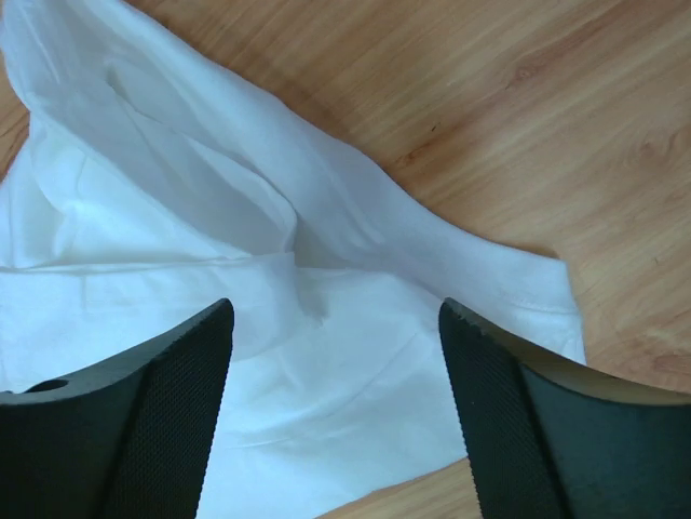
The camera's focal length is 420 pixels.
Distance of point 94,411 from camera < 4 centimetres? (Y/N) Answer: N.
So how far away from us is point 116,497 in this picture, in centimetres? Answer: 7.5
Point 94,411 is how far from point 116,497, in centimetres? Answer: 2.0
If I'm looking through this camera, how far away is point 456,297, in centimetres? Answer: 19.1
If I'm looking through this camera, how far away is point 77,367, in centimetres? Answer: 22.2
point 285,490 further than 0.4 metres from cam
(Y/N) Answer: N.
